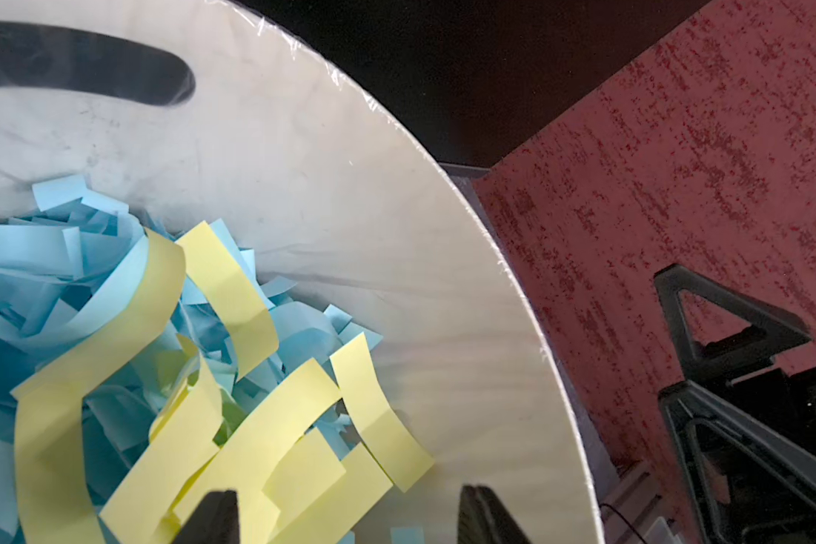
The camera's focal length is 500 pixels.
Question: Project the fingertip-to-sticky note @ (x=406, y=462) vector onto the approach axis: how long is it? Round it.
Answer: Estimated 9 centimetres.

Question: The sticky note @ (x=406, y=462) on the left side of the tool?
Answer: No

